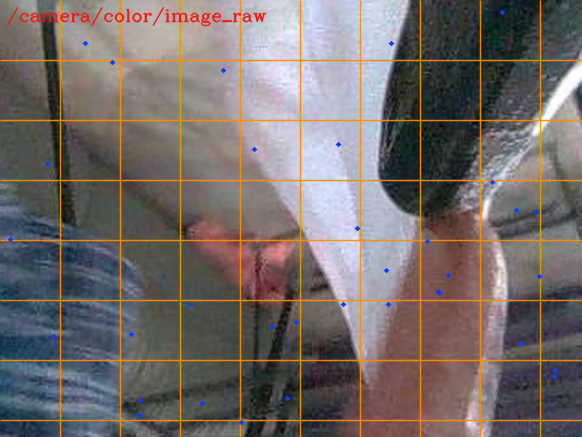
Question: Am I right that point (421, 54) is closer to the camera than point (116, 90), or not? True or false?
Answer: True.

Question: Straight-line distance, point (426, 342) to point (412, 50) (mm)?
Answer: Roughly 32 millimeters.

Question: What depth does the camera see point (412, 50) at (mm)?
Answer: Roughly 84 millimeters.

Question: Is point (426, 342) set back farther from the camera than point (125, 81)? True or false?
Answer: False.

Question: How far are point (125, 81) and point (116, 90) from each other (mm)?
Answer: Roughly 25 millimeters.

